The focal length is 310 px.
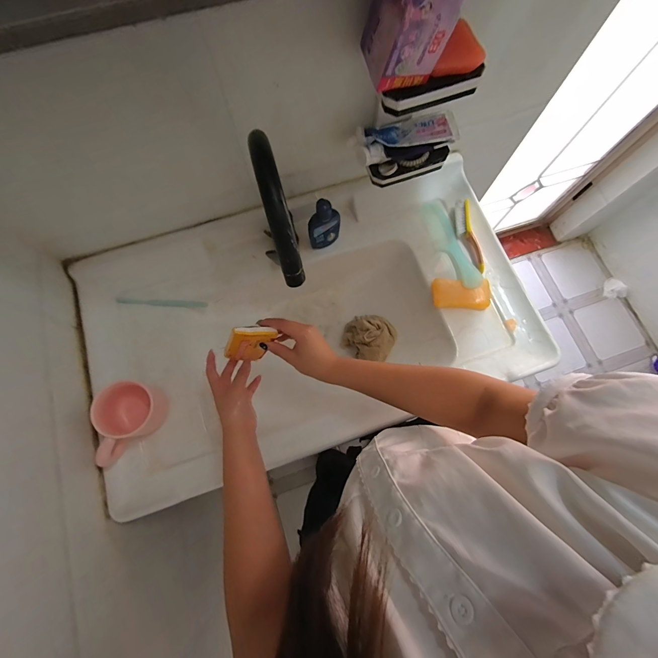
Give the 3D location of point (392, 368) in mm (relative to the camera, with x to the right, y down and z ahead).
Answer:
(84, 52, 417)

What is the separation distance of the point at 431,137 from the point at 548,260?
4.747ft

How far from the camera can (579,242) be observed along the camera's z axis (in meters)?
1.606

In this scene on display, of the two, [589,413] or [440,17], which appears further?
[440,17]

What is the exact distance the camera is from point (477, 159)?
0.690 meters

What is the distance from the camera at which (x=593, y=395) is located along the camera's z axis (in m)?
0.213

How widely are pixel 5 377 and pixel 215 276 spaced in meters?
0.340

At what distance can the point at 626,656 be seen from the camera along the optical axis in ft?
0.341

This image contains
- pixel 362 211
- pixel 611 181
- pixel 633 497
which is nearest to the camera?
pixel 633 497

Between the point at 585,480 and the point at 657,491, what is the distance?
29 mm

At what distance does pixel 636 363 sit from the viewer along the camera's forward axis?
1427mm

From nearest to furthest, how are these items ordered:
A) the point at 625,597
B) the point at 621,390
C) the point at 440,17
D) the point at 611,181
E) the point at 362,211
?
the point at 625,597 → the point at 621,390 → the point at 440,17 → the point at 362,211 → the point at 611,181

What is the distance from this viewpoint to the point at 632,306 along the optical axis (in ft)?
4.989

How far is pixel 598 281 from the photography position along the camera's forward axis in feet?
5.240

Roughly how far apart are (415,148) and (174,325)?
0.535m

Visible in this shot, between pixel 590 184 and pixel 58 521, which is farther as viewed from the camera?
pixel 590 184

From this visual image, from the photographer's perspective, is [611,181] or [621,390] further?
[611,181]

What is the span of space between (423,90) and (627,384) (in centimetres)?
38.4

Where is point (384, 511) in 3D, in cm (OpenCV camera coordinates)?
(4.3, 14.3, 24.5)

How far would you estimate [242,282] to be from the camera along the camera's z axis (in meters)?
0.644

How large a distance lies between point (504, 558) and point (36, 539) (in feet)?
1.657

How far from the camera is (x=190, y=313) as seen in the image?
0.627 meters

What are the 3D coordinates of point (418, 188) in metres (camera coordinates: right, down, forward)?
(0.189, -0.298, 0.667)
